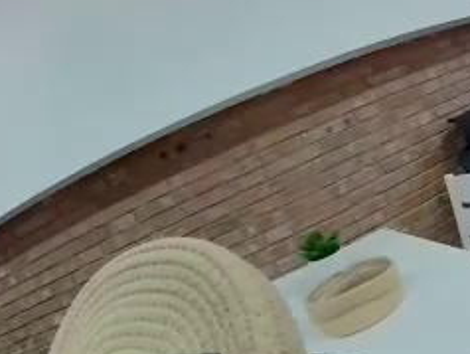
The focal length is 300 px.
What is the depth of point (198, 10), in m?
0.99
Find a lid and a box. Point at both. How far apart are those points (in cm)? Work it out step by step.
Lid: pixel (170, 329), depth ≈ 13.5 cm
Box: pixel (354, 293), depth ≈ 57.2 cm
Gap in the image plane ≈ 24.9 cm
Depth gap = 57.2 - 13.5 = 43.7 cm
Straight-line distance = √(gap in the image plane² + depth gap²) = √(24.9² + 43.7²) = 50.3 cm
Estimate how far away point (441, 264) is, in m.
0.66
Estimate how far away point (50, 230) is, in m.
1.13
